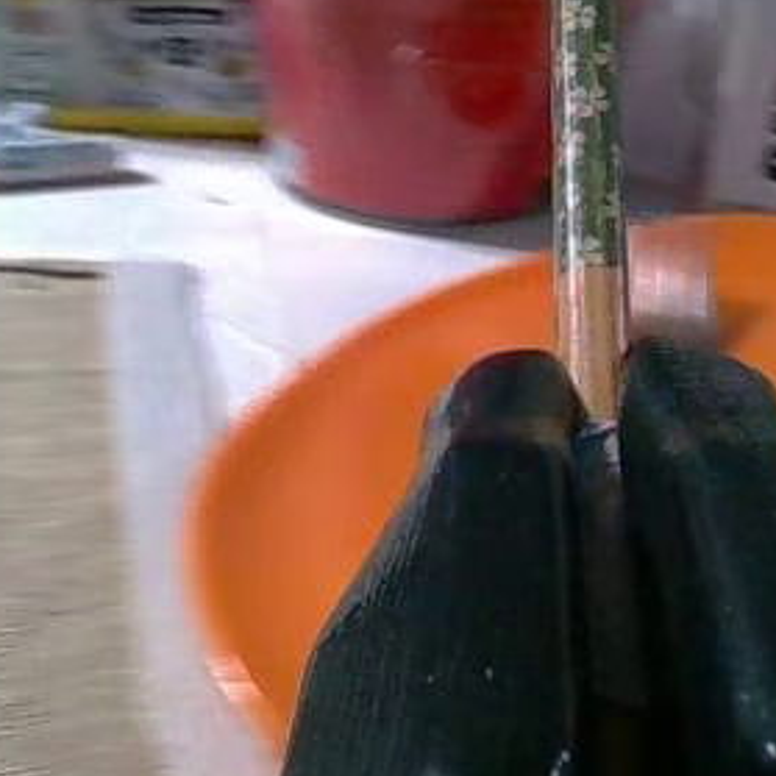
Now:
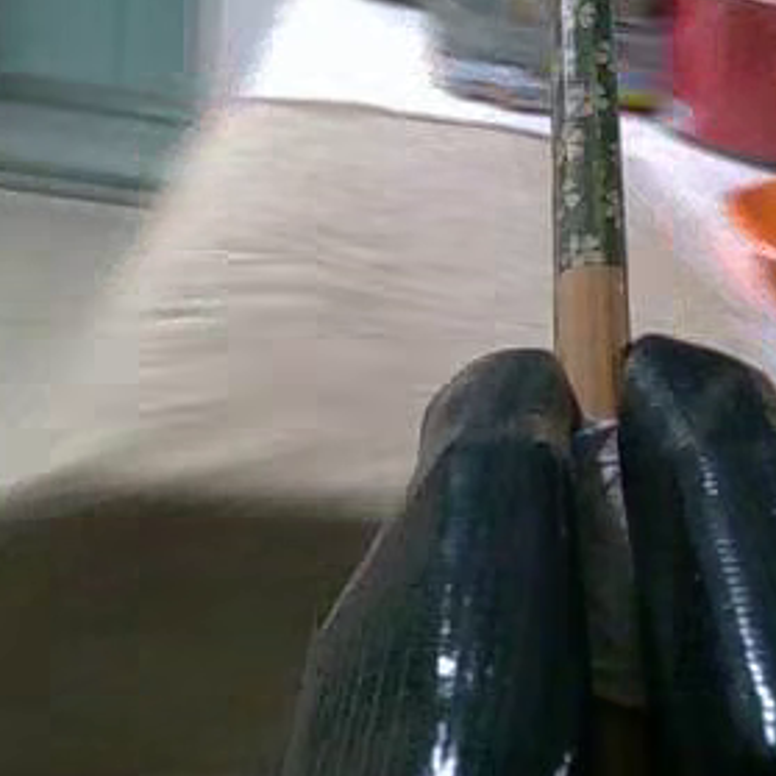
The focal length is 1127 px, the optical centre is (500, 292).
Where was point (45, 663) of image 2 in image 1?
out of view
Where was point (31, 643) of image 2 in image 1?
out of view
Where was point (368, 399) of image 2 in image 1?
out of view
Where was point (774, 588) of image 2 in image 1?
on the gripper
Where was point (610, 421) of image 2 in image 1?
on the gripper
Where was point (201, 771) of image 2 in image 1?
out of view
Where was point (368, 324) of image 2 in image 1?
out of view
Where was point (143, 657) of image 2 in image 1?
out of view
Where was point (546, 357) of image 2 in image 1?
on the gripper
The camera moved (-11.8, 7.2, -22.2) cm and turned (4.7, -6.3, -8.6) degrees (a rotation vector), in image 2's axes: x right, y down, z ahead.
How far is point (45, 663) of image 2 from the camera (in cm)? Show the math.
In image 1: out of view, so can't triangulate
Depth ≈ 21.9 cm
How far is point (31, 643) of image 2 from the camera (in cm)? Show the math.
In image 1: out of view, so can't triangulate
Depth ≈ 21.6 cm
